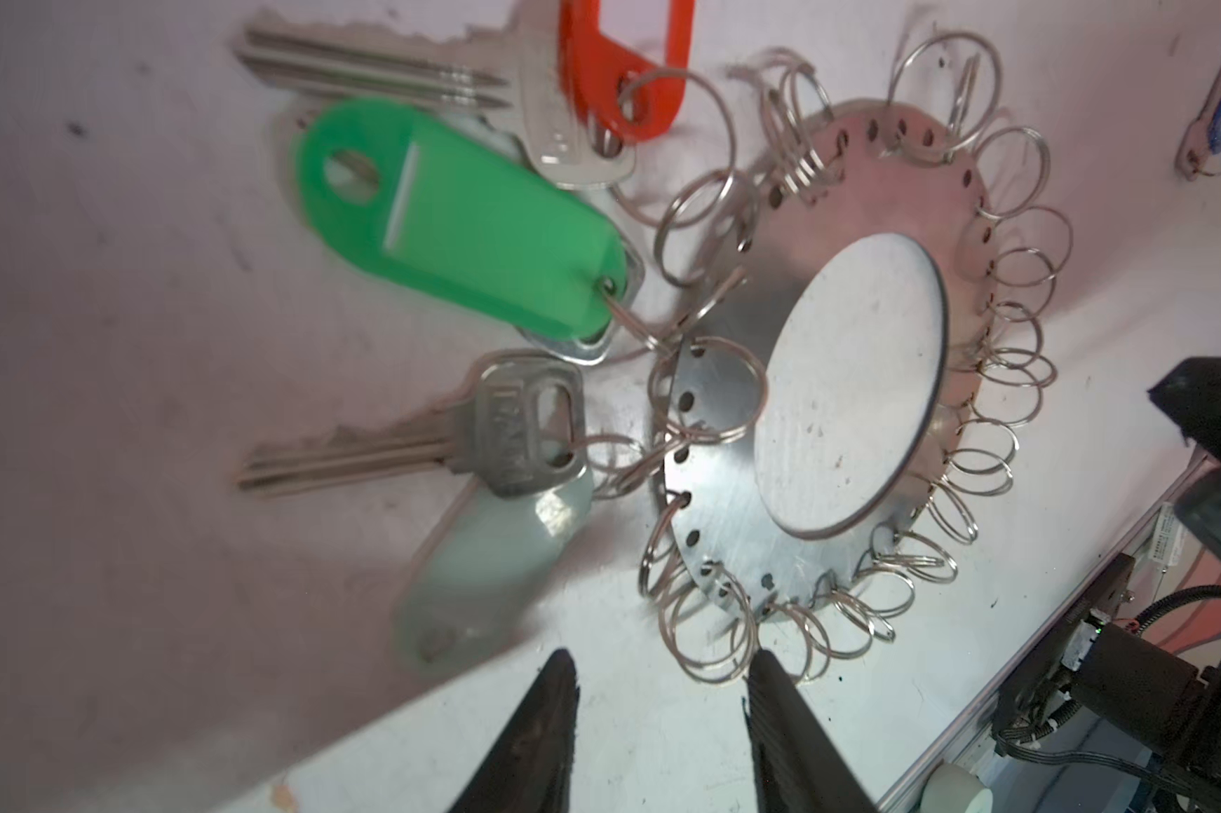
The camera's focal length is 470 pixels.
How must the red-tagged key at [625, 65] translate in the camera frame (left/right, up/down, forward/back) to arrive where the green-tagged key at [459, 218] is? Answer in centimetres. Positive means right and up and forward.
Answer: [-2.5, -2.6, -0.6]
Is the green-tagged key at [459, 218] narrow enough for gripper fingers that max out at 1 centimeter? True or false?
Answer: False.
In the image, going from the green-tagged key at [459, 218] to the mint-tagged key at [487, 561], is the direction up or down?
Answer: down
